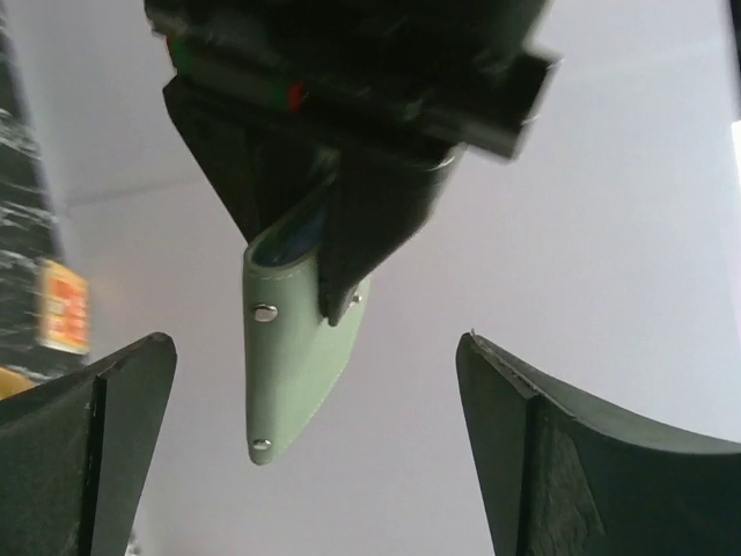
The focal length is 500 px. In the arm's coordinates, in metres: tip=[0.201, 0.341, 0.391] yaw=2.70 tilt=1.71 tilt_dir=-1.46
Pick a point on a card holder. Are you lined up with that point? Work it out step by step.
Card holder: at (296, 348)
Spot straight below the gripper: (285, 349)
Error right in the picture ≈ 0.003 m
Error up in the picture ≈ 0.006 m
Picture right, in the arm's axes = (cos(yaw), sin(yaw)) = (cos(2.70), sin(2.70)) = (-0.904, 0.427)
Picture up, in the arm's axes = (-sin(yaw), cos(yaw)) = (-0.427, -0.904)
Move = error right * picture right + error up * picture up = 0.003 * (-0.904, 0.427) + 0.006 * (-0.427, -0.904) = (-0.005, -0.004) m
Goal = tip + move = (0.201, 0.341) + (-0.005, -0.004) = (0.196, 0.337) m
Length of the move = sqrt((-0.005)^2 + (-0.004)^2) = 0.006 m
Lined up (within 0.02 m)? 0.006 < 0.02, so yes
